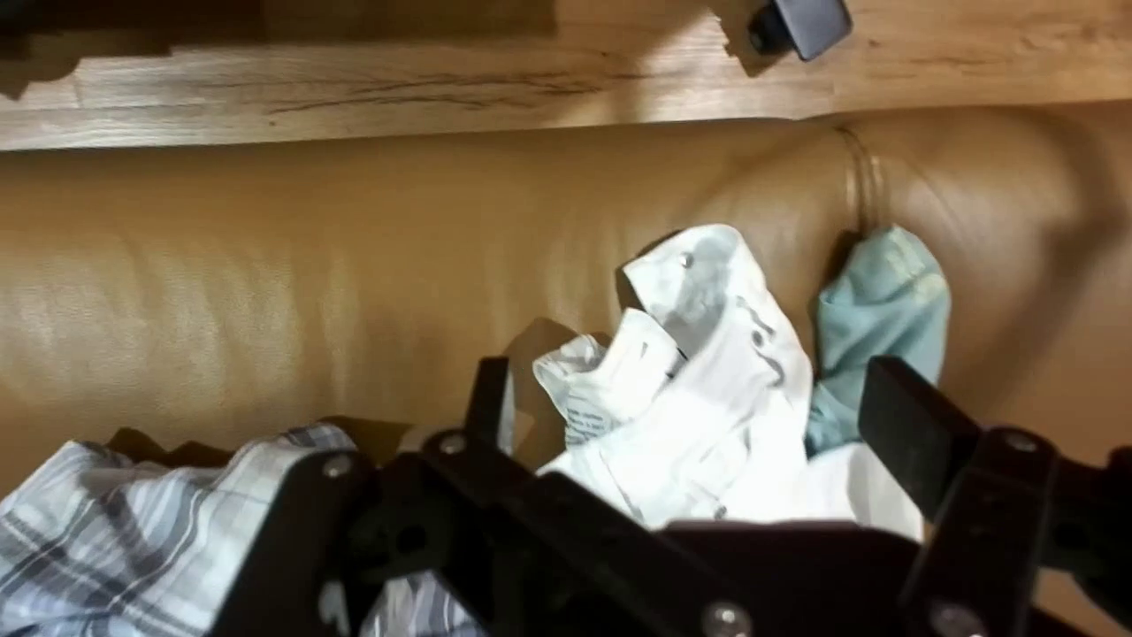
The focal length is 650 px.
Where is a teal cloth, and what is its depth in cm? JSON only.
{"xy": [888, 305], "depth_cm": 41.3}
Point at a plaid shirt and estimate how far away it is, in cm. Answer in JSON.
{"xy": [124, 540], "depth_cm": 27.0}
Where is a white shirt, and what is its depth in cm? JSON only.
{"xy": [707, 429], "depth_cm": 35.2}
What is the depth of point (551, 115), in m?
0.819
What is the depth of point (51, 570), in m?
0.264
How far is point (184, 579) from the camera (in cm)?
26.2
